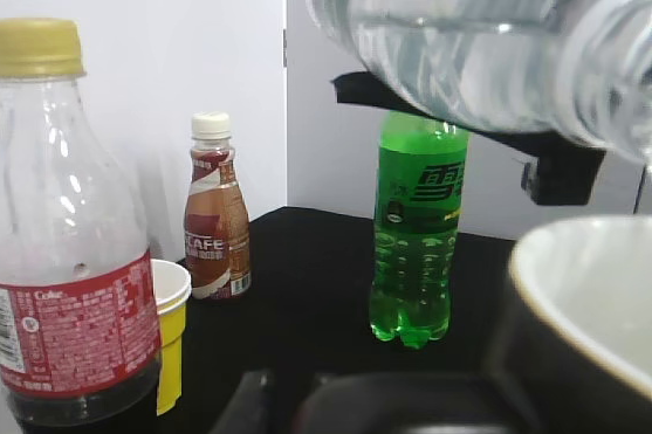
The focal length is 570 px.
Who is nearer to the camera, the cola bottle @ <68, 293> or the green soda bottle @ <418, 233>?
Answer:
The nearer one is the cola bottle.
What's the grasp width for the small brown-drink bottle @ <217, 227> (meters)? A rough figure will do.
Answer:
Around 0.05m across.
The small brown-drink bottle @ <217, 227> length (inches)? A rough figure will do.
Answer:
About 6in, I think.
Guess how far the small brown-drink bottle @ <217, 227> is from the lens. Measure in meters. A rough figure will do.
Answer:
Around 0.48m.
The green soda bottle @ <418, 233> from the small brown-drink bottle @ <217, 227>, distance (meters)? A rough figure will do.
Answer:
Around 0.18m, point to point.
